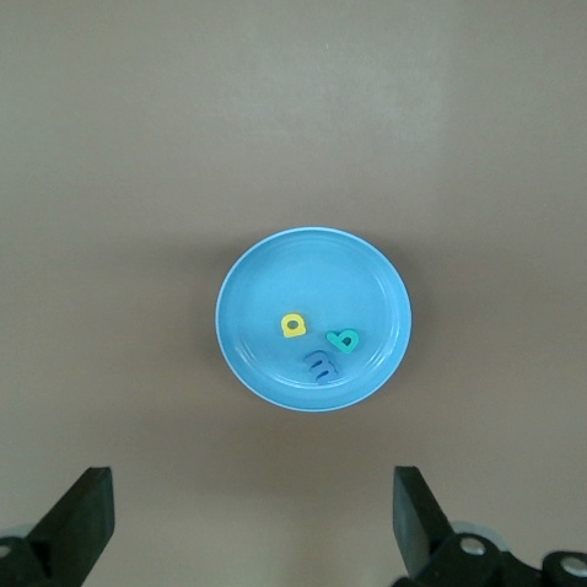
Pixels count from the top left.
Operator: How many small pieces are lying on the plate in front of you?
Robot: Three
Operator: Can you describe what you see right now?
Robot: A round blue plate holding small yellow, green and blue letter-like pieces sits on a plain beige-grey surface, with two dark gripper fingers at the bottom of the view.
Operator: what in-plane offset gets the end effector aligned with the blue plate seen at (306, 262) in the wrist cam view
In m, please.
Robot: Right: 0.031 meters, up: 0.070 meters
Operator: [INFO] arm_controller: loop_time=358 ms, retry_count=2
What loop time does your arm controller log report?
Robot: 358 ms
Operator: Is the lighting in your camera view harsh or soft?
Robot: Soft, with diffuse shadows
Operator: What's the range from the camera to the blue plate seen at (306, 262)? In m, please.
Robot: 0.486 meters
